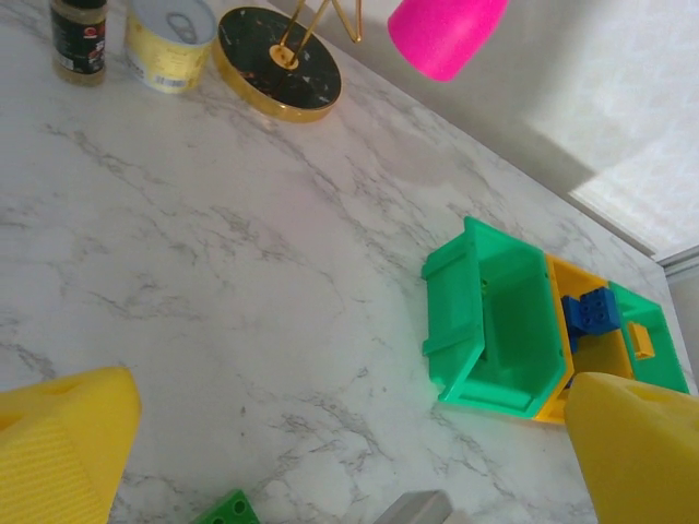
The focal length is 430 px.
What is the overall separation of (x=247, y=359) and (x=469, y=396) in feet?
0.680

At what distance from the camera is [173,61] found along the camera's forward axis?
1.241 feet

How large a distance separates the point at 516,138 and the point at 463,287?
1.298 feet

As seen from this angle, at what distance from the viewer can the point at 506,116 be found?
661 mm

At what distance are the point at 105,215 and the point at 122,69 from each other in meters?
0.158

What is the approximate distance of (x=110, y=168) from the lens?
13.78 inches

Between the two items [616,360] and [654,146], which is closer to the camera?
[616,360]

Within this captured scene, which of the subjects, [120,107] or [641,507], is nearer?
[641,507]

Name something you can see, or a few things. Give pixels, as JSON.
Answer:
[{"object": "green lego", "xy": [232, 510]}]

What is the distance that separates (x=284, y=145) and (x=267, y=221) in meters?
0.100

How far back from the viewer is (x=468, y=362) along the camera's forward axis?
0.376 metres

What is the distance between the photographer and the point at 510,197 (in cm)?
65.5

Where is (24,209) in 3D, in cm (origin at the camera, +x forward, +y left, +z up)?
(30.5, 23.3, 3.7)

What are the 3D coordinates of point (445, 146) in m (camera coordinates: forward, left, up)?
(0.618, -0.140, 0.164)

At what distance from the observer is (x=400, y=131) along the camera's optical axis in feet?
1.896

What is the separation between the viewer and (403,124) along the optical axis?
0.587m

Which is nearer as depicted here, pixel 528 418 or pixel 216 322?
pixel 216 322

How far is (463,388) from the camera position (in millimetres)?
389
